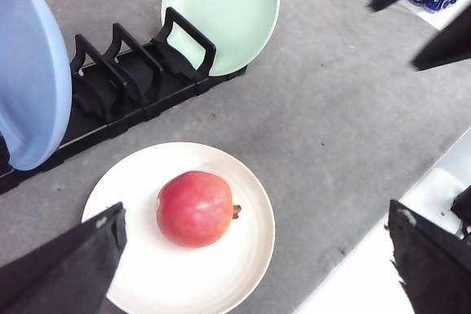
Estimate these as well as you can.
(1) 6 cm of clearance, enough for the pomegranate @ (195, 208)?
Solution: no
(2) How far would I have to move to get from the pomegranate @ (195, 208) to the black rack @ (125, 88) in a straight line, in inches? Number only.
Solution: 7
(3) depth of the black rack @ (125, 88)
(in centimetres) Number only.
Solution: 44
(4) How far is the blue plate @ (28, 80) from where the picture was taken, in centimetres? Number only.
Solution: 39
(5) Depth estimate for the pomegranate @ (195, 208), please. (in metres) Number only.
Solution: 0.37
